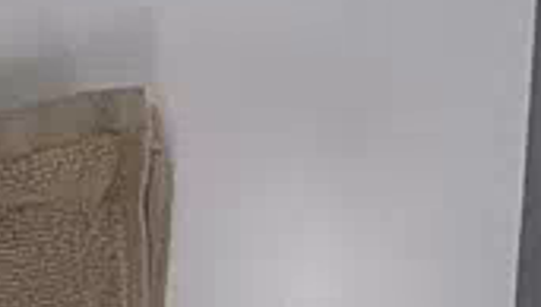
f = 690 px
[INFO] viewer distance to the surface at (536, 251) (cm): 168.7
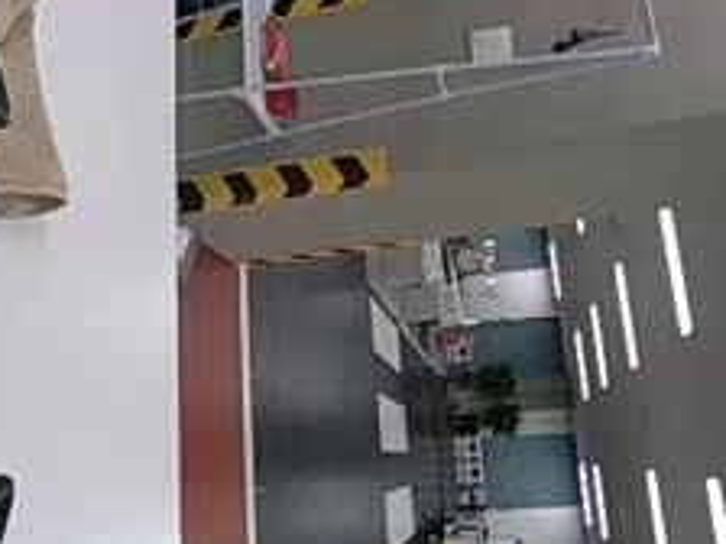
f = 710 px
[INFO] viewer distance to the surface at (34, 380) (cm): 37.5
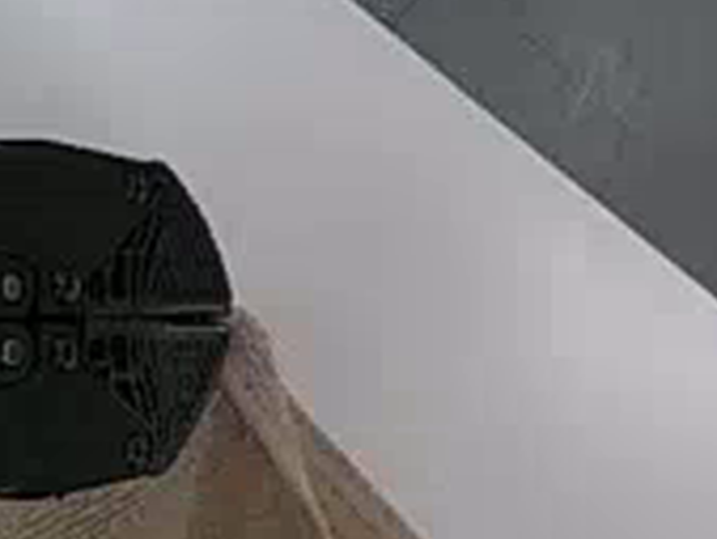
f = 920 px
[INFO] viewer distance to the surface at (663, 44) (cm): 154.0
